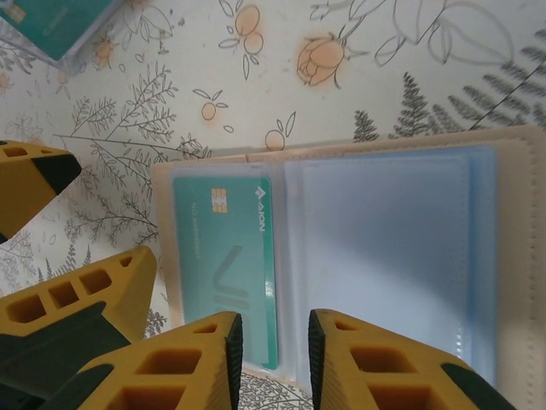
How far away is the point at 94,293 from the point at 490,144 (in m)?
0.153

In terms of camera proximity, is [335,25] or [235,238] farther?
[235,238]

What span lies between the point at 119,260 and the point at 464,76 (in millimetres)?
146

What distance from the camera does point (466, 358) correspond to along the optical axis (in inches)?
4.26

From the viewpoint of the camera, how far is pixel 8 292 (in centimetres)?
32.1

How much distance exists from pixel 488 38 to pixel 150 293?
6.26 inches

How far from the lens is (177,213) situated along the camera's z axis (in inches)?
6.70

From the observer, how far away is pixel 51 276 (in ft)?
0.880

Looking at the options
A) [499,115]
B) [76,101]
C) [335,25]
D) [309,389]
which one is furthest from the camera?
[76,101]

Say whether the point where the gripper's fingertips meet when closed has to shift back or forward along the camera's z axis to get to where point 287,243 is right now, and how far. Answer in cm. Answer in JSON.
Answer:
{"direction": "forward", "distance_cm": 4.3}

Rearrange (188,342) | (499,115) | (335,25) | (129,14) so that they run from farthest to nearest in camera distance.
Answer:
(129,14), (335,25), (499,115), (188,342)

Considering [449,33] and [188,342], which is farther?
[449,33]

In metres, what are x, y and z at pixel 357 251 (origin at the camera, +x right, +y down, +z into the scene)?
(0.030, 0.017, 0.122)

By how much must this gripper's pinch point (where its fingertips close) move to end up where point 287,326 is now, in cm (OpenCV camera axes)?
(0.5, 1.8, 5.0)

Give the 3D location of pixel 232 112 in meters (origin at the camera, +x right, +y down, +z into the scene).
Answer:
(-0.019, -0.041, 0.150)

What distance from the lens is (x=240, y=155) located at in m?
0.151

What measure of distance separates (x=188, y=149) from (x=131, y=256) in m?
0.058

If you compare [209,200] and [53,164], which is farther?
[53,164]

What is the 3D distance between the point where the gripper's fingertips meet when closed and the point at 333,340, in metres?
0.025

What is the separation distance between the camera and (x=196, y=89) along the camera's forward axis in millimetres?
160

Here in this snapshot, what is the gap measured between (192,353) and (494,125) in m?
0.104

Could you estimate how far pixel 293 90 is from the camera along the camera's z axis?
5.25 inches

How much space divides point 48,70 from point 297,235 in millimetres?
217

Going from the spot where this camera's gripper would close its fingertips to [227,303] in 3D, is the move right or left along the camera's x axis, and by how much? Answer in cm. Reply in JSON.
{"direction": "left", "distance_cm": 2.3}

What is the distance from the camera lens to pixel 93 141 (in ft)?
0.695

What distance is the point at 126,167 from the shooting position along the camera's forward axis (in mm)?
197

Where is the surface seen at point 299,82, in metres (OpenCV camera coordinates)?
(0.010, -0.048, 0.131)
